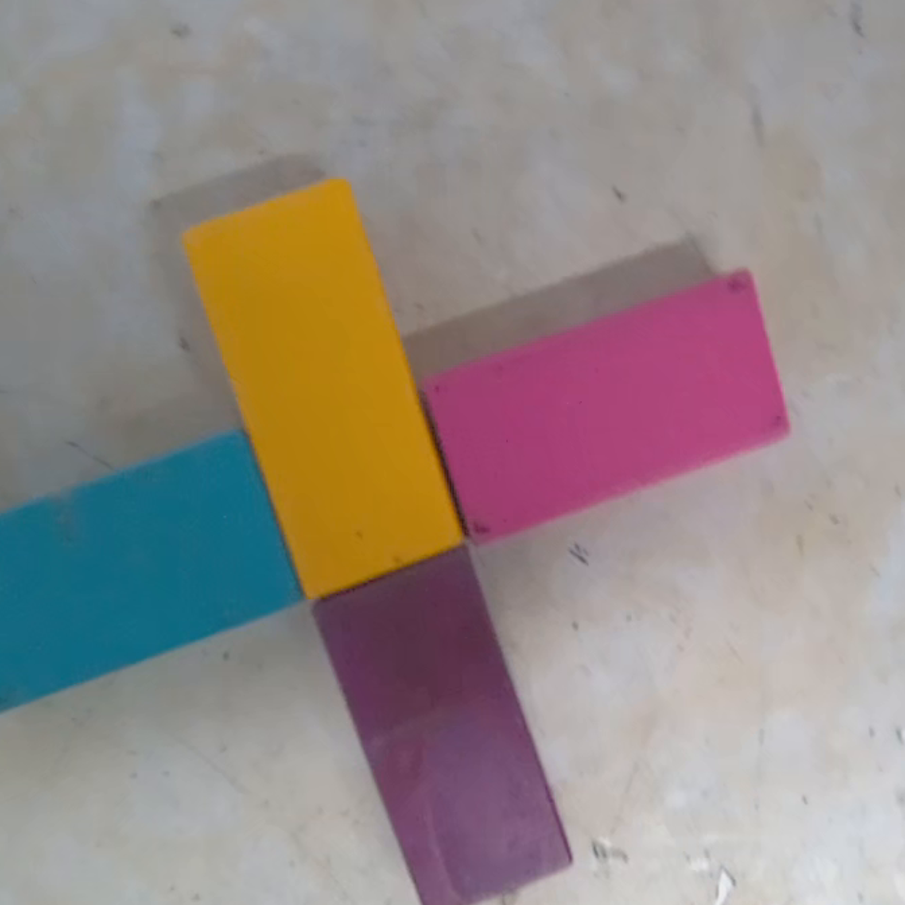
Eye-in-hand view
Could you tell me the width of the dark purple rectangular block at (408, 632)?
2.8 centimeters
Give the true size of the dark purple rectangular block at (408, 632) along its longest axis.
5.7 centimeters
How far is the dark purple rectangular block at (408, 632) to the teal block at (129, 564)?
4.7 centimeters
